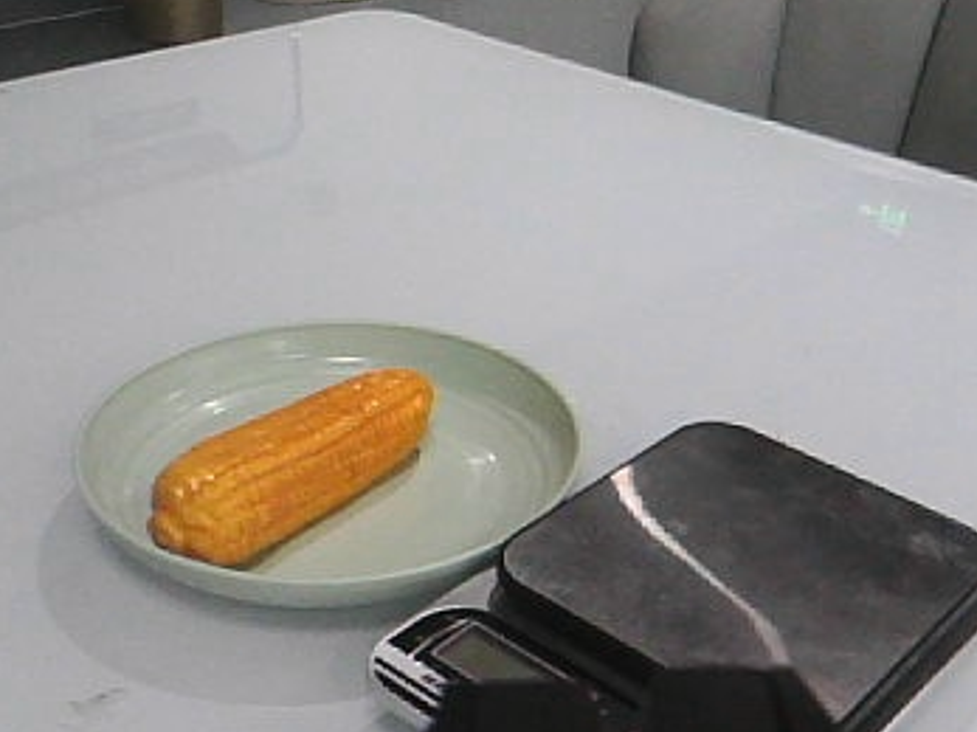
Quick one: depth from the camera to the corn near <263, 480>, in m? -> Roughly 0.503m.
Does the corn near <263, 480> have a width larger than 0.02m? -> yes
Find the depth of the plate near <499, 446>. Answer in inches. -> About 23.3in.
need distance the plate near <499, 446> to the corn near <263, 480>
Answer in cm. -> Approximately 11.9cm.
